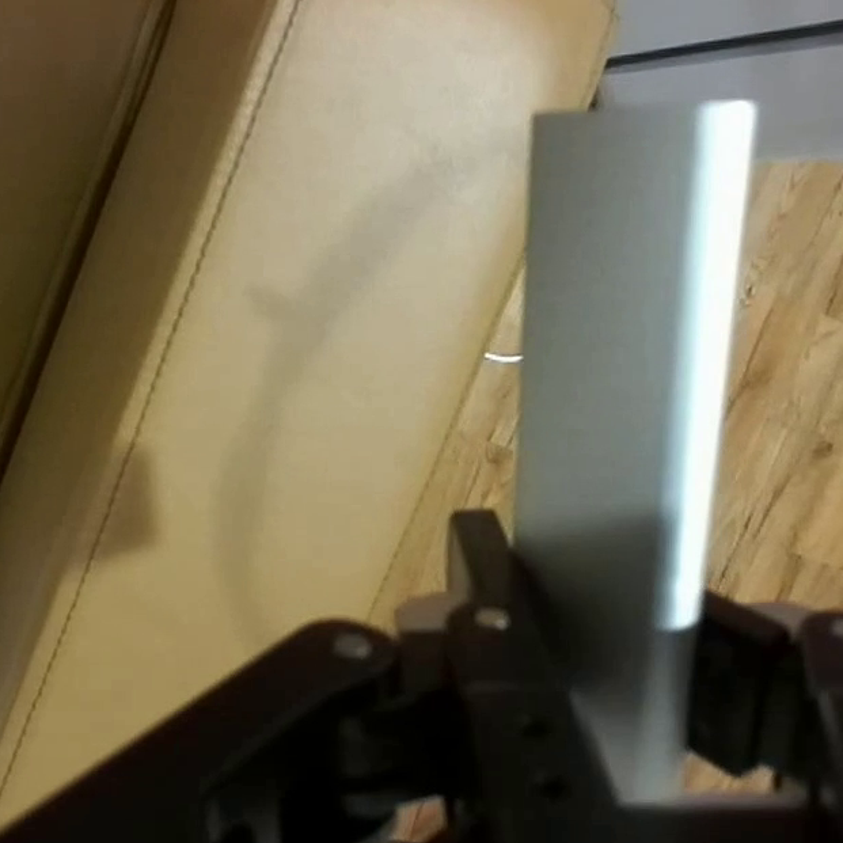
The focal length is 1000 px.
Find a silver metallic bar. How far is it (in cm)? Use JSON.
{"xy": [637, 169], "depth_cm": 12.3}
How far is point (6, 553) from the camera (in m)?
0.406
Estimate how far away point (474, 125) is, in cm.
29.1
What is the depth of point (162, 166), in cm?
34.6
